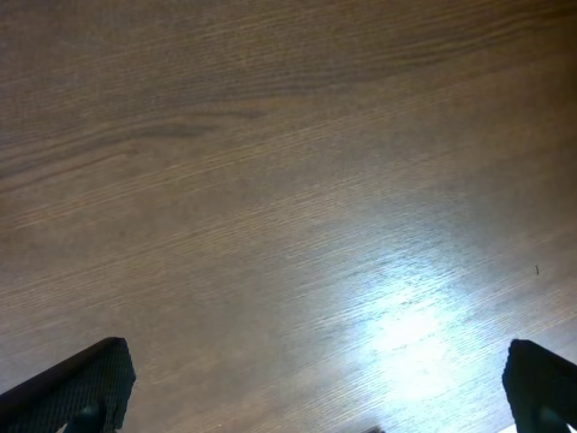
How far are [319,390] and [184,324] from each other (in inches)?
5.39

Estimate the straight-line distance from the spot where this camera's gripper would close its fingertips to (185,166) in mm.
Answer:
241

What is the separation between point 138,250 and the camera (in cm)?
31.1

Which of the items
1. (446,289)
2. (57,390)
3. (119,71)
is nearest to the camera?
(57,390)

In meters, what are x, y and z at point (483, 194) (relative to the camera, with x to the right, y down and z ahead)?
(0.186, -0.021, 0.358)

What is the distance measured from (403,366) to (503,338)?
11.3 cm

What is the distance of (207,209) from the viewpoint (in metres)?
0.315

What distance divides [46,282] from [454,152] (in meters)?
0.353

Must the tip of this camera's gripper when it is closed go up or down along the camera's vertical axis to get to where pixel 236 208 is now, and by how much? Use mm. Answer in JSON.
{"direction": "up", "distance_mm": 41}

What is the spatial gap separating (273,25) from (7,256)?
0.262 metres

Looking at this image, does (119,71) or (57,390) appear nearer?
(57,390)

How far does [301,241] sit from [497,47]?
0.250m

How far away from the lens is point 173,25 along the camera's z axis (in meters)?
0.291

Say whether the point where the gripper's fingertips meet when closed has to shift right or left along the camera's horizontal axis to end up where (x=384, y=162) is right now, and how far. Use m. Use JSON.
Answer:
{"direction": "right", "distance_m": 0.078}

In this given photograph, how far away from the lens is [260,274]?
1.084ft

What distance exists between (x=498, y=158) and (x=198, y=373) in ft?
1.091

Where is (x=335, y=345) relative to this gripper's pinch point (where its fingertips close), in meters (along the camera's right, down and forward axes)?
(0.038, 0.083, 0.258)

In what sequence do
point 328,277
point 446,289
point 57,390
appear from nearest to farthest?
point 57,390 < point 328,277 < point 446,289

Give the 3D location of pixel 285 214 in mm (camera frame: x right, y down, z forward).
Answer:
(-2, -1, 326)

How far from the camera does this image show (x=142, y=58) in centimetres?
29.1

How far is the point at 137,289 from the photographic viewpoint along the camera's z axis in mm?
315

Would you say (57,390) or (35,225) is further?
(35,225)

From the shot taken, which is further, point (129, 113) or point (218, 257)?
point (218, 257)

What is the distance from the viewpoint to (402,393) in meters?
0.373

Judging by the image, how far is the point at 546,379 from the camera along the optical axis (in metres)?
0.075

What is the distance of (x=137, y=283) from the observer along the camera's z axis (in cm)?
31.5

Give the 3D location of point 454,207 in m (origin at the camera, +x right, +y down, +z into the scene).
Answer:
(0.156, -0.008, 0.354)
